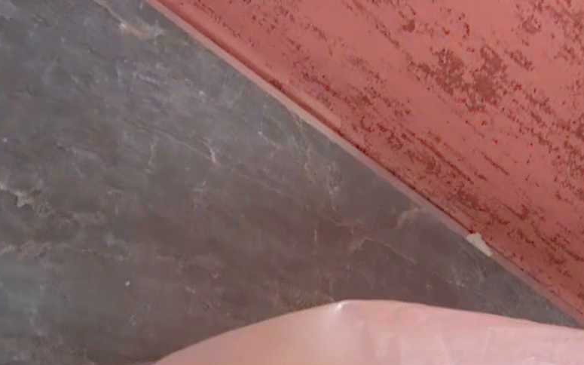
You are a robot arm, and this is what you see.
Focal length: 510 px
In camera coordinates, pixel (172,346) has a depth of 32.2 centimetres.
Measured in 3D, the distance from pixel (254,241) to pixel (558,115) is 27.2 centimetres.
Pixel (10,334) and pixel (567,211) sit about 47.9 centimetres from each other.
